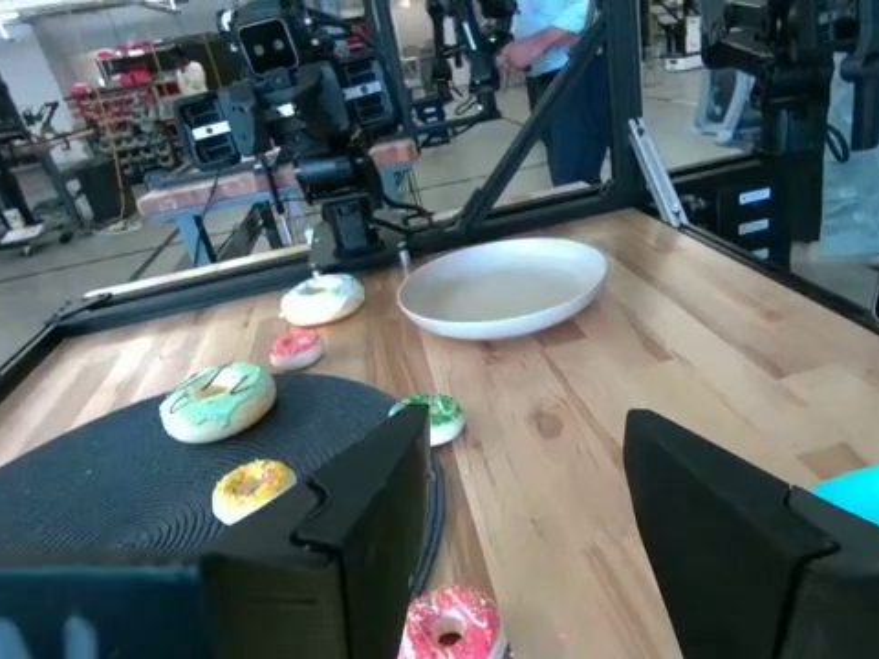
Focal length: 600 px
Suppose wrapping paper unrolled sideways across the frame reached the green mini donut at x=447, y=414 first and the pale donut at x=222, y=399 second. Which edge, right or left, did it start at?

right

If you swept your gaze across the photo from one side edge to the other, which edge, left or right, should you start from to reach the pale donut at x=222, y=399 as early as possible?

left

